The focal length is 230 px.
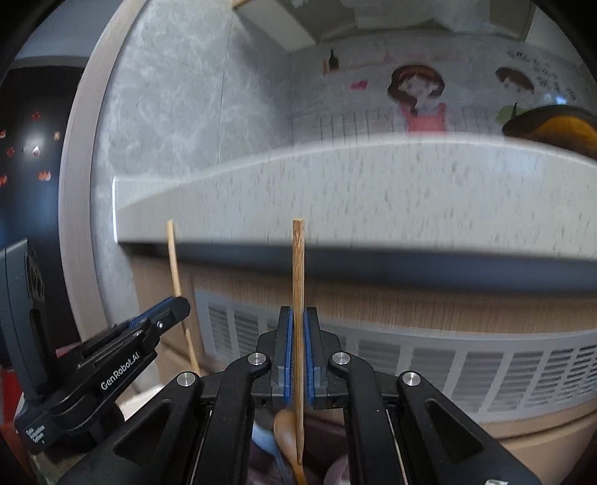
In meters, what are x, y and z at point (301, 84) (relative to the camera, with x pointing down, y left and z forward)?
(-0.623, -0.014, 0.692)

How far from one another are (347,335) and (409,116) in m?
0.69

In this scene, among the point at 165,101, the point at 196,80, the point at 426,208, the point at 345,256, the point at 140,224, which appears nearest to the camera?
the point at 426,208

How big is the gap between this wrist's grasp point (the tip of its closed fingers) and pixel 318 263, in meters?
0.04

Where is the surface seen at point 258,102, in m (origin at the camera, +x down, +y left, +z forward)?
(-0.441, 0.115, 0.572)

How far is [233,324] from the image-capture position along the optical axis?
0.651 ft

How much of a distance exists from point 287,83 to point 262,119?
0.846ft

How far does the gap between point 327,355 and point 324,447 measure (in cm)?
17.1

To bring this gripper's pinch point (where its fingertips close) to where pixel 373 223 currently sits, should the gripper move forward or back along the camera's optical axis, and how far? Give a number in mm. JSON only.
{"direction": "back", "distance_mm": 25}

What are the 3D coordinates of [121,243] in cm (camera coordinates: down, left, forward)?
(-1.4, 28.8, 29.6)

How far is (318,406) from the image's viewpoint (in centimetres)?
6.6

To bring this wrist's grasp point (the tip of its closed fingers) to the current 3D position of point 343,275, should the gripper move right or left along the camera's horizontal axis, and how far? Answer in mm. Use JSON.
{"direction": "right", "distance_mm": 28}

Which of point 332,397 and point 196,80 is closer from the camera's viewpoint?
point 332,397

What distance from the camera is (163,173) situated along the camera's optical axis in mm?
360

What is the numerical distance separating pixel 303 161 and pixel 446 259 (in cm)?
9.8

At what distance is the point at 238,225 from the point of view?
0.14m

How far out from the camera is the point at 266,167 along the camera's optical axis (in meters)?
0.13

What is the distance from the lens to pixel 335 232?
0.11 m

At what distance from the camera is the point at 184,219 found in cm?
17.6

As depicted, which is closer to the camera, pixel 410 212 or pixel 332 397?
pixel 332 397

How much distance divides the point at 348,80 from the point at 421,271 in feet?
2.55

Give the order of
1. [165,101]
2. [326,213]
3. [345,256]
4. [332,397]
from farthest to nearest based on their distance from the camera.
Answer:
[165,101], [345,256], [326,213], [332,397]

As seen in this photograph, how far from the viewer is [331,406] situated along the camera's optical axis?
66mm

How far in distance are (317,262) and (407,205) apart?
0.07 meters

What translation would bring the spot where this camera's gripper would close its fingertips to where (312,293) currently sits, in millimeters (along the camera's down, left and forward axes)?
(-8, -9, 25)

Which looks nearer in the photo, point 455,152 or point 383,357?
point 455,152

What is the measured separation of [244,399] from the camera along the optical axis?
0.194ft
